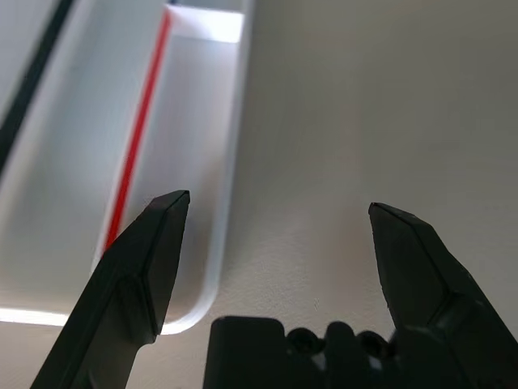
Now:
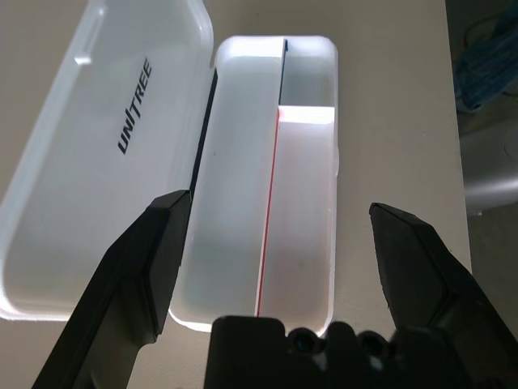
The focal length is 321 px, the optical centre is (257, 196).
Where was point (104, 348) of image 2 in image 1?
on the gripper
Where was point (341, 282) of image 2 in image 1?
hidden
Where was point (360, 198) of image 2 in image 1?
hidden
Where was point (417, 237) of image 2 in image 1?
on the gripper
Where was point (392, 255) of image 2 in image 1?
on the gripper
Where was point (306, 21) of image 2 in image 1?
out of view
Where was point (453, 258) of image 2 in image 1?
on the gripper
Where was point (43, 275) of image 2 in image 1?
out of view
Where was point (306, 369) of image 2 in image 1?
on the gripper
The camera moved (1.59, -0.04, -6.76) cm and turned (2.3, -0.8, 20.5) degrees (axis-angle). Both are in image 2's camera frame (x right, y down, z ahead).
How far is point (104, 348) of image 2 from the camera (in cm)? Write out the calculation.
Same point in image 1: it moves with the camera, so can't triangulate
Estimated depth: about 6.6 cm
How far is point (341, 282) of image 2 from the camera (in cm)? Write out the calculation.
Same point in image 1: hidden, so can't triangulate
Estimated depth: about 17.1 cm
